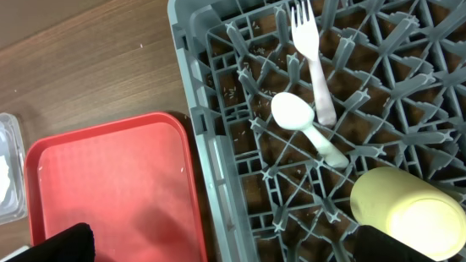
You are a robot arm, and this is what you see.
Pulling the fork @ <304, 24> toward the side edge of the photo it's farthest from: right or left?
left

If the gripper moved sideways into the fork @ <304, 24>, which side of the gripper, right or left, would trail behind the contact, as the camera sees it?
left

